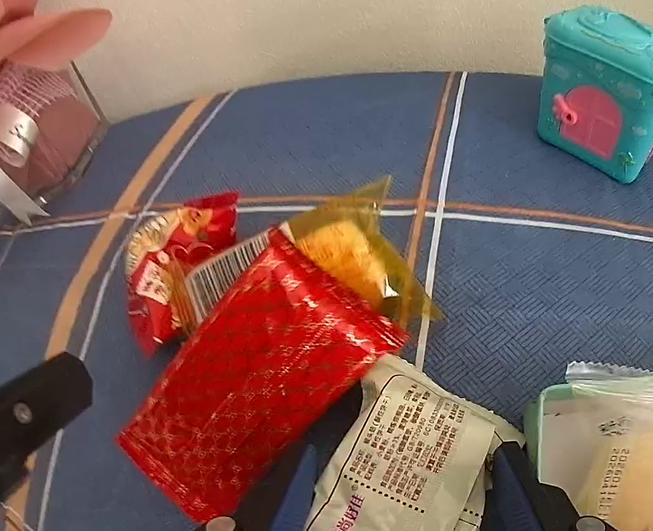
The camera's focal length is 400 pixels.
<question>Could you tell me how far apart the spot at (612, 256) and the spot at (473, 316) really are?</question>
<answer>79 millimeters.</answer>
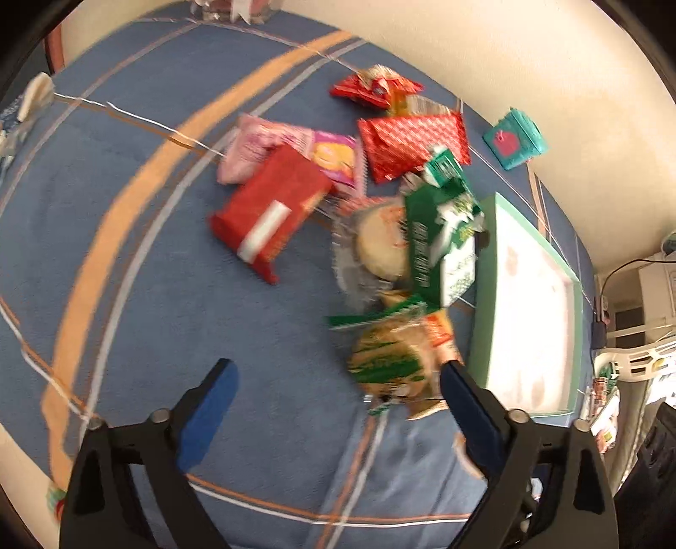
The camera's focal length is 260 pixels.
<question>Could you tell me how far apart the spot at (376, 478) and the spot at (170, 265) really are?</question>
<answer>210 millimeters.</answer>
